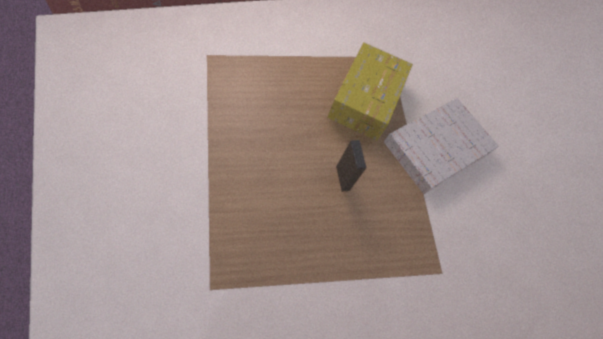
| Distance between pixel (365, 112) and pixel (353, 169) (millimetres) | 119 |
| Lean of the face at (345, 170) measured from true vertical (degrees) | 0 |
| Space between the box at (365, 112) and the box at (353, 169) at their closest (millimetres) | 72 |
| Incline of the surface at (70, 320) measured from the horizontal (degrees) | 0 |
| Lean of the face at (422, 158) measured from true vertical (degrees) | 90 |
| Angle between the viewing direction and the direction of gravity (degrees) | 26 |
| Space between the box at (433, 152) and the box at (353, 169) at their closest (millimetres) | 89 |
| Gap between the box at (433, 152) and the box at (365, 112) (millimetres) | 11 |
